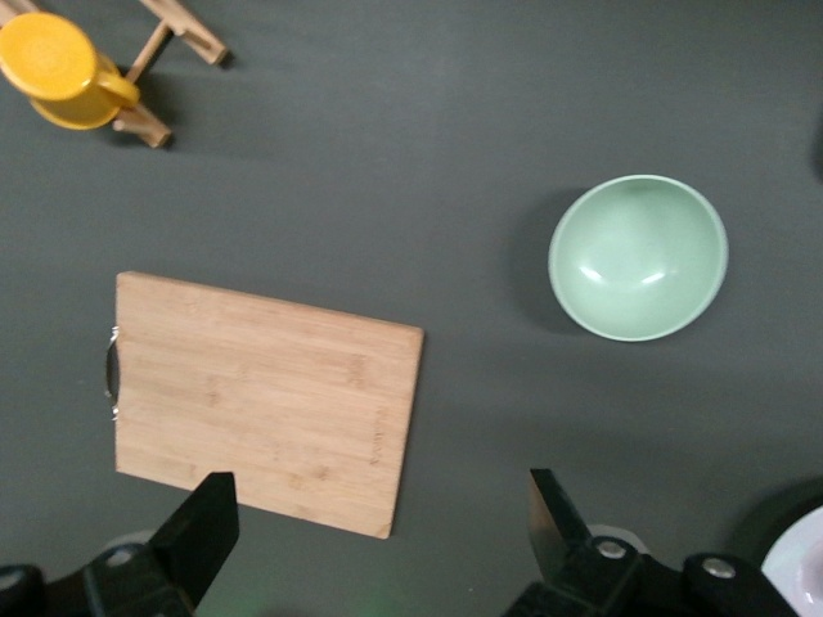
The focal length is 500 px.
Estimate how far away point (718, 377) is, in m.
0.461
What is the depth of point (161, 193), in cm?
51.1
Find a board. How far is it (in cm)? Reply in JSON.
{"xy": [287, 395], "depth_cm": 52.1}
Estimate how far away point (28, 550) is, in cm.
64.1
